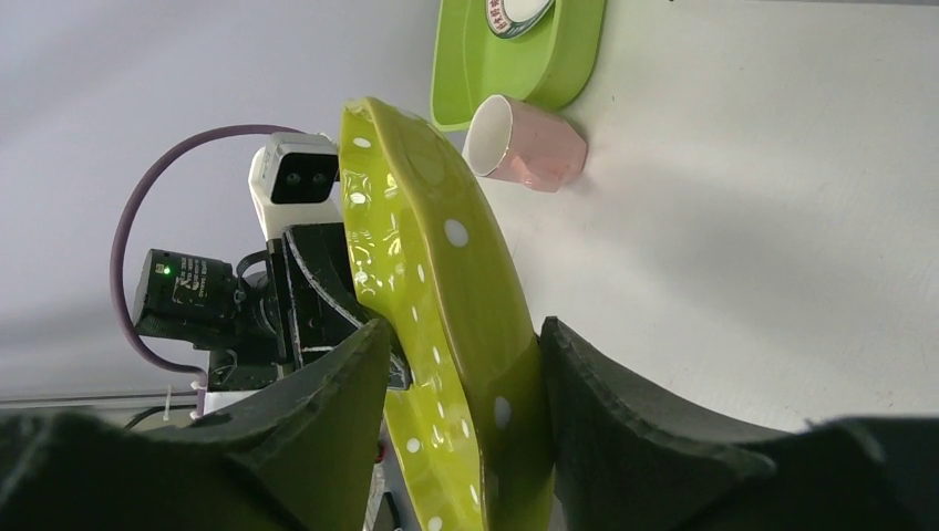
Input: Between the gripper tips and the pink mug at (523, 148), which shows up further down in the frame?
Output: In the frame, the gripper tips appear further down.
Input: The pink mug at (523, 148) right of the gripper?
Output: Yep.
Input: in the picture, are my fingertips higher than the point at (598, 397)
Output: Yep.
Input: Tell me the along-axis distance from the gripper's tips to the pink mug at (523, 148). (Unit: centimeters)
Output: Something like 30.1 cm.
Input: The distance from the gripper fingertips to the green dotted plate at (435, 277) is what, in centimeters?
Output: The fingertips are 3.1 cm from the green dotted plate at (435, 277).
